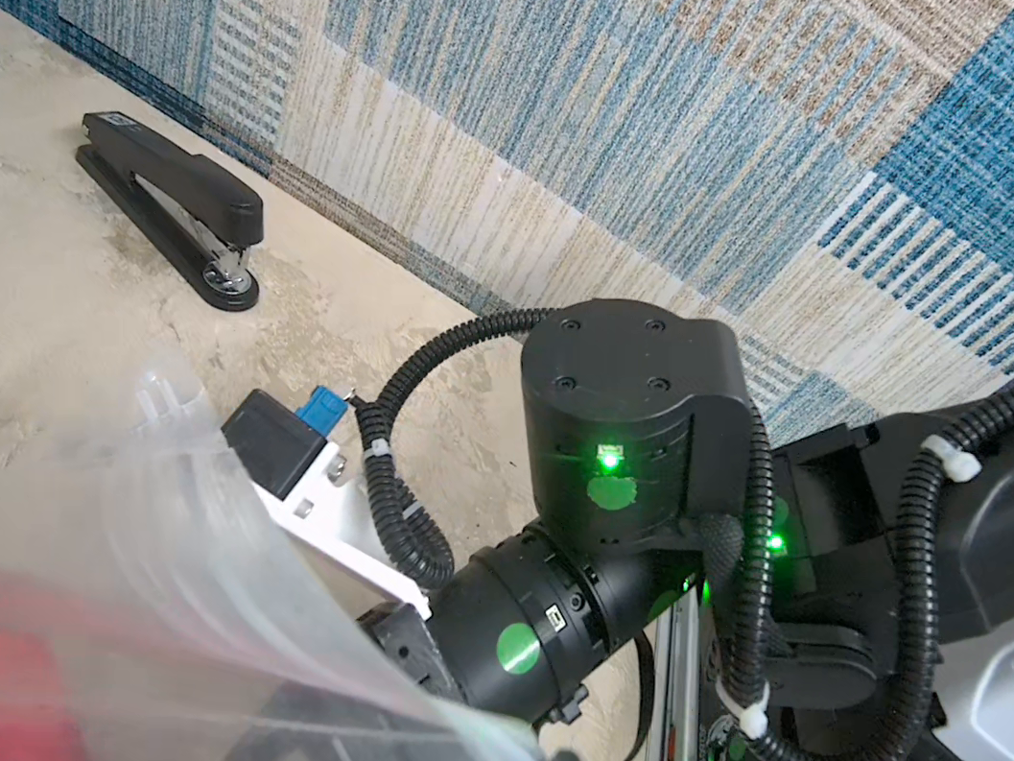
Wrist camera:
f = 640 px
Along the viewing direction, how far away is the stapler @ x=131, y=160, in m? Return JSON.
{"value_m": 0.423}
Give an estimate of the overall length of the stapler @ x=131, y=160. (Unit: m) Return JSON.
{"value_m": 0.141}
